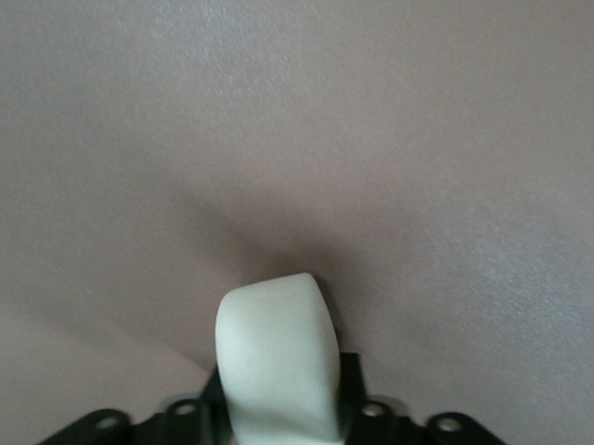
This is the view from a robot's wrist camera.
What's the range from the camera to the spot at x=285, y=184 in centimetres?
Answer:
~15.0 centimeters
In this picture, how far from the camera is the bun at pixel x=278, y=372 in centimetres?
Answer:
~12.4 centimeters
Please compute the straight-line distance between the spot at x=565, y=62 and the bun at pixel x=278, y=372. Give it in centimetres.
Answer:
~13.6 centimeters
Give an estimate of the distance between the spot at x=267, y=375 and the spot at x=168, y=394. Give it in centimetres.
Answer:
~6.4 centimeters
Is the spot at x=565, y=62 in front of the spot at x=30, y=272, as seen from the camera?
Answer:
Yes
What's the difference between how far the spot at x=498, y=361 is and how far the spot at x=267, y=375 is from the camera in centimetres?
Answer:
~3.4 centimeters
